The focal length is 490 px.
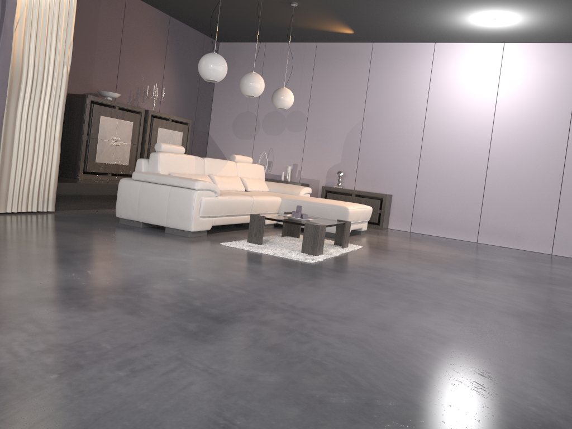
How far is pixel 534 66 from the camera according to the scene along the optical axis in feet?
23.5

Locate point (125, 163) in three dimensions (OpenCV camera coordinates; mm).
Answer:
(-2262, -377, 6993)

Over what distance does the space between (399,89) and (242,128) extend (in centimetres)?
293

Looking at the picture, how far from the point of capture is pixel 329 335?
2.22 metres

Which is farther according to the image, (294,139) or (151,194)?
(294,139)

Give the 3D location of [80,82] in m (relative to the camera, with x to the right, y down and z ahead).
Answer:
(-2.75, -1.43, 6.61)

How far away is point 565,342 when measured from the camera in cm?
258

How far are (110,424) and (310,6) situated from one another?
6.39 m

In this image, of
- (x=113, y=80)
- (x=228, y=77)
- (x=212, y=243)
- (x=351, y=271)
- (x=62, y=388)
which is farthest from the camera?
(x=228, y=77)

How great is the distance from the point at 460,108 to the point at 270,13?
321cm

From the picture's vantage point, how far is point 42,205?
4.96 metres

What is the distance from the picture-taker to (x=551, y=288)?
421 cm

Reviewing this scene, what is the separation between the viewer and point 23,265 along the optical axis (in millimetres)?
2816

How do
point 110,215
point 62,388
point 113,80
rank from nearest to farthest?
point 62,388 < point 110,215 < point 113,80

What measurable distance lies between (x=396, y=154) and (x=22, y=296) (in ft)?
21.5

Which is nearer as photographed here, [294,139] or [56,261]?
[56,261]

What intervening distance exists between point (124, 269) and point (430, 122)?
5.95 metres

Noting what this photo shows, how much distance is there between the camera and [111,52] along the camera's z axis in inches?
277

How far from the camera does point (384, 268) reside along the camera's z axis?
419 centimetres

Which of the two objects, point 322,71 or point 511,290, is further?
point 322,71

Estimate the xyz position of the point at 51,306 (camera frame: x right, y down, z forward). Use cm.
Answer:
(-102, 51, 216)

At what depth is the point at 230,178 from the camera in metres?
6.09

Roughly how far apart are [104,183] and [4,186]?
1.52 meters
